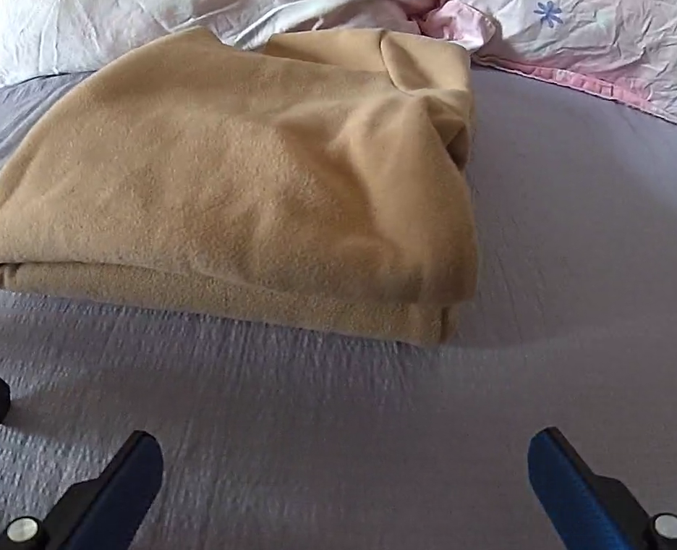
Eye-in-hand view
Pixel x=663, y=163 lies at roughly 0.294 m from the camera.
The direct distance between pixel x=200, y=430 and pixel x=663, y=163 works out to 0.384 m.
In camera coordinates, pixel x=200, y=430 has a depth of 0.120 m.
